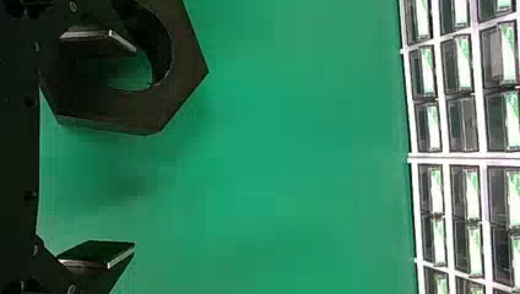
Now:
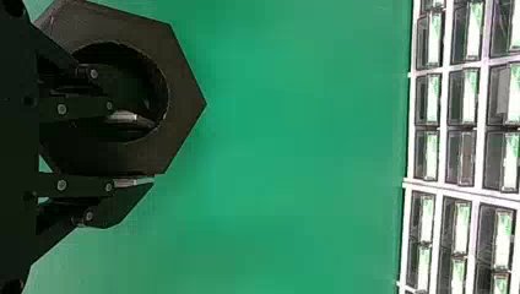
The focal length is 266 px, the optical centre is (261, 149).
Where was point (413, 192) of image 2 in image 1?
[420, 166]
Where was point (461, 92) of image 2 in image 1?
[455, 61]
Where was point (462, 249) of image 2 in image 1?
[476, 215]
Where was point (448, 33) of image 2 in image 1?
[435, 5]
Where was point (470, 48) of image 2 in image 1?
[458, 16]
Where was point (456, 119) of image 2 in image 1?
[453, 88]
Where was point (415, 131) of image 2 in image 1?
[414, 106]
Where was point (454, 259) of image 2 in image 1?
[468, 226]
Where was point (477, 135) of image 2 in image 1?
[476, 99]
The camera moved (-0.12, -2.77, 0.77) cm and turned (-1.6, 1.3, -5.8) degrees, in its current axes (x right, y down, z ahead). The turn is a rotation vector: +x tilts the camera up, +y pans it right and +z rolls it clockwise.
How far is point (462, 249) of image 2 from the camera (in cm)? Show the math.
In image 1: (476, 215)
Lens distortion: small
With the camera's turn undone = (476, 215) rotated by (1.6, -1.3, 5.8) degrees = (458, 227)
Disparity in y = 227 - 249 = -22 px
Pixels from centre = 227 - 149 = 78 px
Depth = (focal length * move down - pixels from centre * move ahead) / disparity = (266 * (-2.77) - 78 * 0.77) / (-22) = (-736.82 - 60.06) / (-22) = -796.88 / (-22) = 36.2 cm
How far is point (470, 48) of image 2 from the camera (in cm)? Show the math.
In image 1: (458, 16)
Lens distortion: small
With the camera's turn undone = (458, 16) rotated by (1.6, -1.3, 5.8) degrees = (464, 29)
Disparity in y = 29 - 48 = -19 px
Pixels from centre = 29 - 149 = -120 px
Depth = (focal length * move down - pixels from centre * move ahead) / disparity = (266 * (-2.77) - (-120) * 0.77) / (-19) = (-736.82 - (-92.4)) / (-19) = -644.42 / (-19) = 33.9 cm
